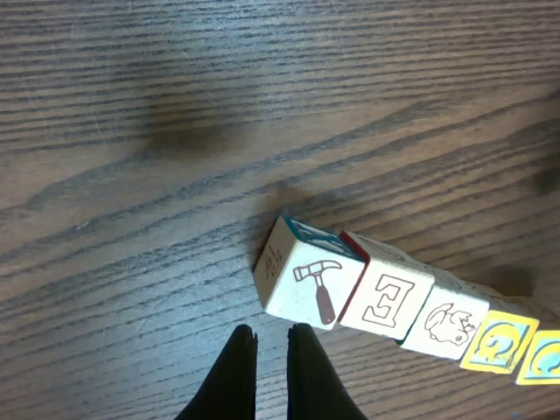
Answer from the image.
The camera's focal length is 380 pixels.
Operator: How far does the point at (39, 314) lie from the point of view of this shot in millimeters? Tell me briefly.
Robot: The range from the camera to the point at (39, 314) is 150 millimeters.
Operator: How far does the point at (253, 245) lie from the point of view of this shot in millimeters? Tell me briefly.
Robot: The range from the camera to the point at (253, 245) is 160 millimeters.
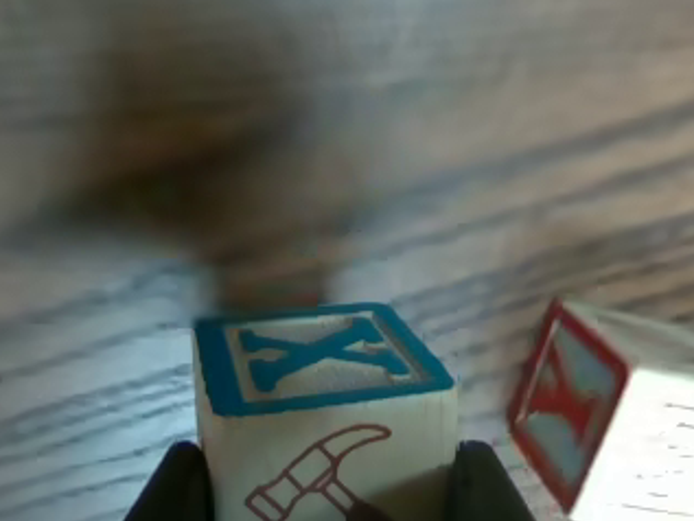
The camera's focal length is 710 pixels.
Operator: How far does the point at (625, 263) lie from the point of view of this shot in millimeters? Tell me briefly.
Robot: The range from the camera to the point at (625, 263) is 141 millimeters.
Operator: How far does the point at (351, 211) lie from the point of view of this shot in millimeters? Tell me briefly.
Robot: The range from the camera to the point at (351, 211) is 128 millimeters.
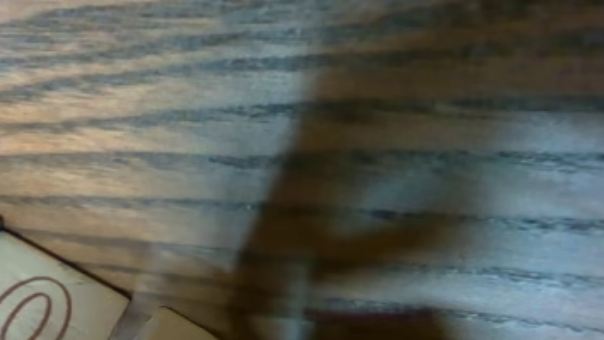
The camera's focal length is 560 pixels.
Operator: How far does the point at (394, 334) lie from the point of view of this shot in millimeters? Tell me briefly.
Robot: The range from the camera to the point at (394, 334) is 93 millimeters.
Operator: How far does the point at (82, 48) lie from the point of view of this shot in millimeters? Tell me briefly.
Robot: The range from the camera to the point at (82, 48) is 72 millimeters.
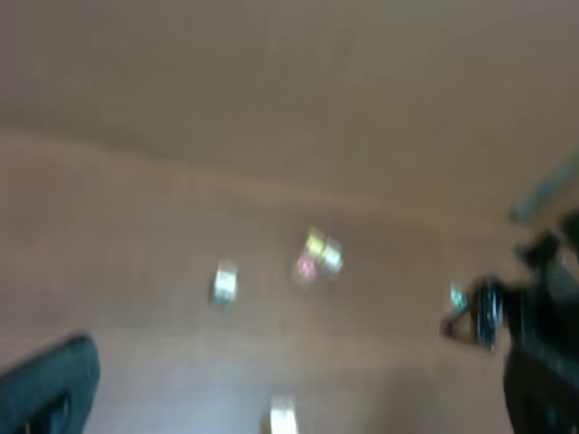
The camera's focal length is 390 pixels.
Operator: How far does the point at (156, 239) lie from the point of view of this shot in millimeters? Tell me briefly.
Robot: The range from the camera to the point at (156, 239) is 615 millimeters.
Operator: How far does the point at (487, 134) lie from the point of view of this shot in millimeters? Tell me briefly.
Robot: The range from the camera to the point at (487, 134) is 852 millimeters.
